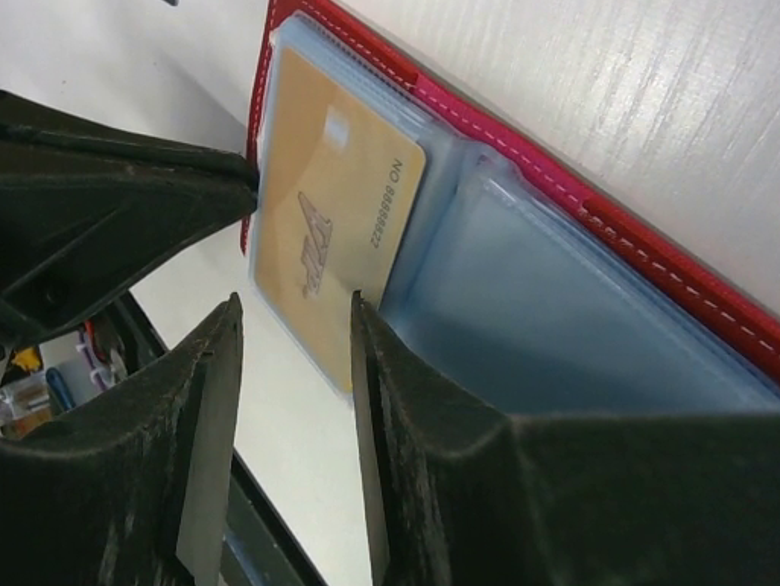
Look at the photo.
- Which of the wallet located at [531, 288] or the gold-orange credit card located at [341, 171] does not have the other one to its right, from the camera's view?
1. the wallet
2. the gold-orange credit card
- 1
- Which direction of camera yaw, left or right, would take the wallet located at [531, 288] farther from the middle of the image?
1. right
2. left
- 2
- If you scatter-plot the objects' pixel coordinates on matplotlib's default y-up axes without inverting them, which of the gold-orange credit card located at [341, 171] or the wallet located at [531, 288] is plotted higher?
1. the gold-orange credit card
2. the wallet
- 2
